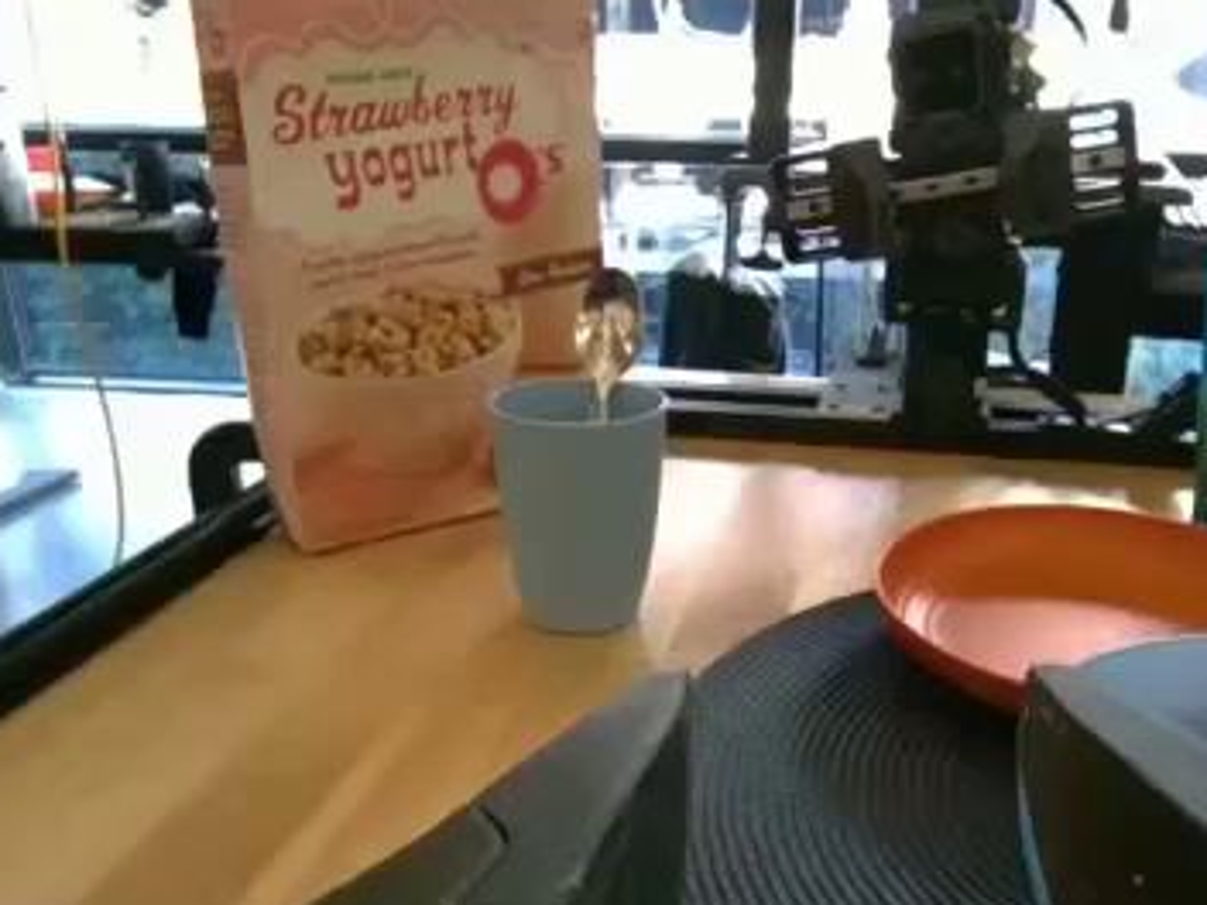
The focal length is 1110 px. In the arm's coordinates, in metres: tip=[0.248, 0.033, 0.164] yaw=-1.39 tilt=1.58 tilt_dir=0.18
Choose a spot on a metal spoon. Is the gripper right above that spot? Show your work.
Metal spoon: pixel (612, 330)
Where the gripper would land: below the picture
Gap right in the picture: about -0.073 m
Gap up in the picture: about 0.409 m
Picture right, in the arm's axes = (cos(yaw), sin(yaw)) = (cos(-1.39), sin(-1.39)) = (0.180, -0.984)
Picture up, in the arm's axes = (-sin(yaw), cos(yaw)) = (0.984, 0.180)
Move = gap right * picture right + gap up * picture up = -0.073 * (0.180, -0.984) + 0.409 * (0.984, 0.180) = (0.389, 0.145) m
Goal = tip + move = (0.248, 0.033) + (0.389, 0.145) = (0.637, 0.178) m
Length of the move = sqrt(0.389^2 + 0.145^2) = 0.415 m
Lined up (within 0.02 m)? 0.415 >= 0.02, so no
